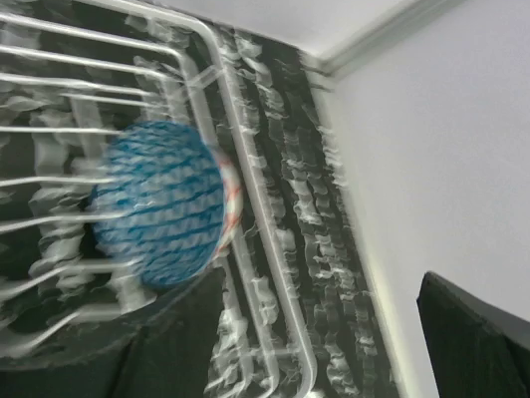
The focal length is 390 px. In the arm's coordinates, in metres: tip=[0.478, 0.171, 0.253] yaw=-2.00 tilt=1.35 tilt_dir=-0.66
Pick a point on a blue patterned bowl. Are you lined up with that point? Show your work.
Blue patterned bowl: pixel (169, 159)
Going straight down, the gripper lands at: (104, 335)
Gap right in the picture ≈ -0.007 m (as if seen from straight overhead; perspective puts the point's pixel right of the landing spot)
Gap up in the picture ≈ 0.118 m
Picture right, in the arm's axes = (cos(yaw), sin(yaw)) = (cos(-2.00), sin(-2.00)) = (-0.416, -0.909)
Picture up, in the arm's axes = (-sin(yaw), cos(yaw)) = (0.909, -0.416)
Move = gap right × picture right + gap up × picture up = -0.007 × (-0.416, -0.909) + 0.118 × (0.909, -0.416) = (0.110, -0.043) m
Goal = tip + move = (0.478, 0.171) + (0.110, -0.043) = (0.588, 0.128) m
Distance to move = √(0.110² + (-0.043)²) = 0.118 m
Lined up (within 0.02 m)? 0.118 ≥ 0.02, so no
